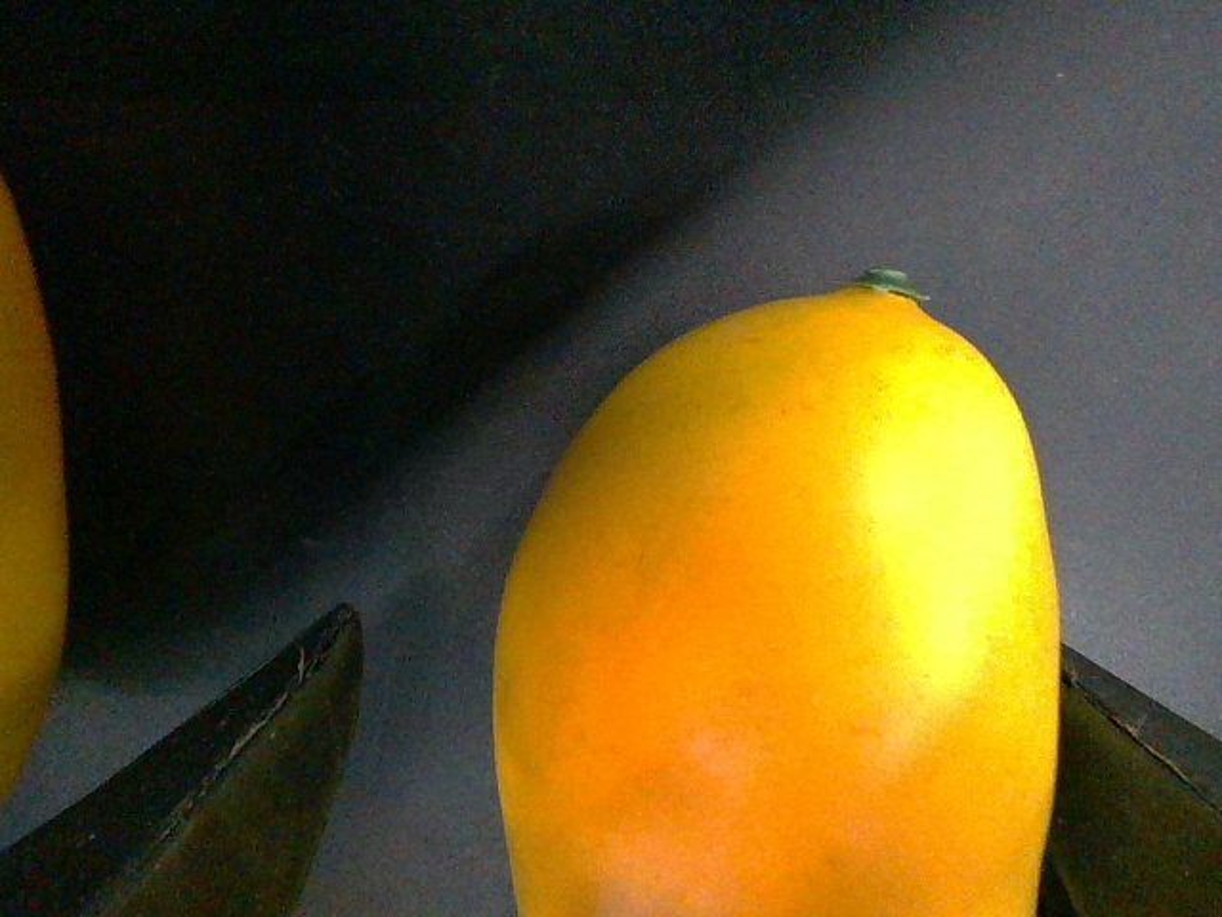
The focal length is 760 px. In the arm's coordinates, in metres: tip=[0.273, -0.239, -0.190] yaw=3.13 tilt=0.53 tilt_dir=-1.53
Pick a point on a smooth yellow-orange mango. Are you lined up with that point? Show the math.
Smooth yellow-orange mango: pixel (778, 640)
Going straight down, the gripper lands at: (671, 638)
Gap right in the image ≈ 0.007 m
Gap up in the image ≈ 0.007 m
Image right, in the arm's axes = (cos(yaw), sin(yaw)) = (cos(3.13), sin(3.13)) = (-1.000, 0.012)
Image up, in the arm's axes = (-sin(yaw), cos(yaw)) = (-0.012, -1.000)
Move = gap right × image right + gap up × image up = 0.007 × (-1.000, 0.012) + 0.007 × (-0.012, -1.000) = (-0.007, -0.007) m
Target = tip + move = (0.273, -0.239) + (-0.007, -0.007) = (0.266, -0.246) m
Distance to move = √((-0.007)² + (-0.007)²) = 0.010 m
Lined up (within 0.02 m)? 0.010 < 0.02, so yes
